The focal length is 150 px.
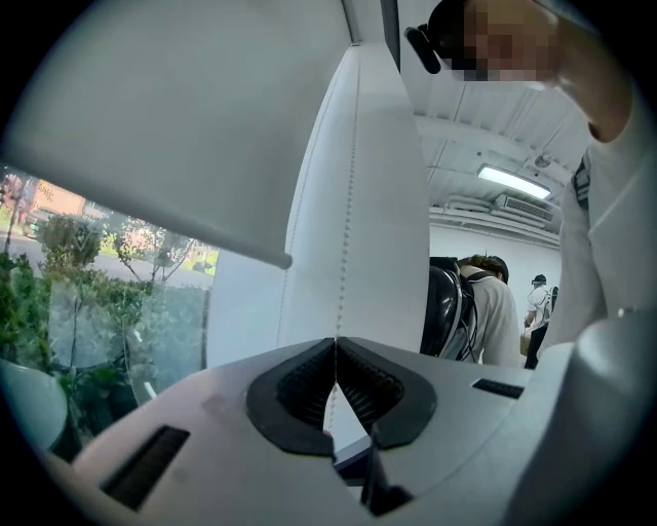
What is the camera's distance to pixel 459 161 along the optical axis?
4.256ft

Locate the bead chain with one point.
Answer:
(347, 240)

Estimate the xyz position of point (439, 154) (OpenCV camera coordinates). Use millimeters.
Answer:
(1245, -1224, 1318)

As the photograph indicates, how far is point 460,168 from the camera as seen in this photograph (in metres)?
1.39

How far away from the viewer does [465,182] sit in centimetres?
155.0

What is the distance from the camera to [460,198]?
183.3 cm

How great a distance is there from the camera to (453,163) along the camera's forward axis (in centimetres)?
136.0

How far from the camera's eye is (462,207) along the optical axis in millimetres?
1838

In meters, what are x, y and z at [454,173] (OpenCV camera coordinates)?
(1.583, -1.141, 1.490)

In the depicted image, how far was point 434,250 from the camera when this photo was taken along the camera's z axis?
223.2 cm

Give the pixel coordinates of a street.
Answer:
(115, 267)

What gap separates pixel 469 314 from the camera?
0.38 m
